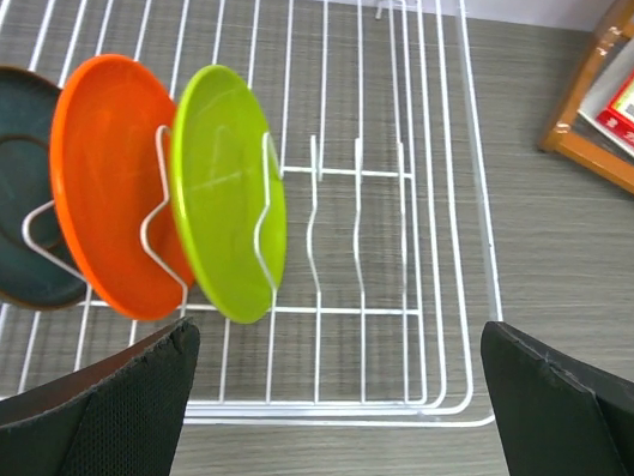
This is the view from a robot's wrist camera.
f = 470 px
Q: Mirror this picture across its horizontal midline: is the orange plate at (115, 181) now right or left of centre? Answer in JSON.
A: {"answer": "left"}
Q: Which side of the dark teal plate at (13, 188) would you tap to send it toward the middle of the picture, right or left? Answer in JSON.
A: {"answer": "left"}
